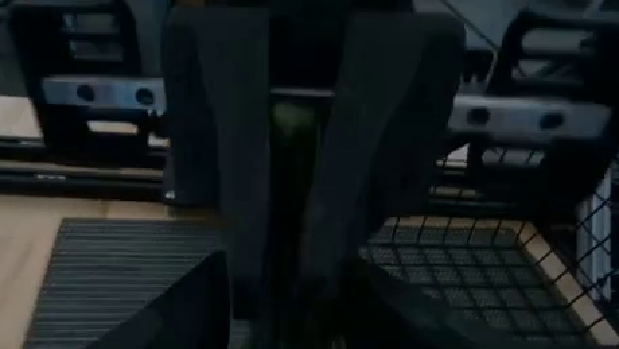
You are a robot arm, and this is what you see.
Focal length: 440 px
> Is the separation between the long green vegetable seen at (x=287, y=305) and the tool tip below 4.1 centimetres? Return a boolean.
True
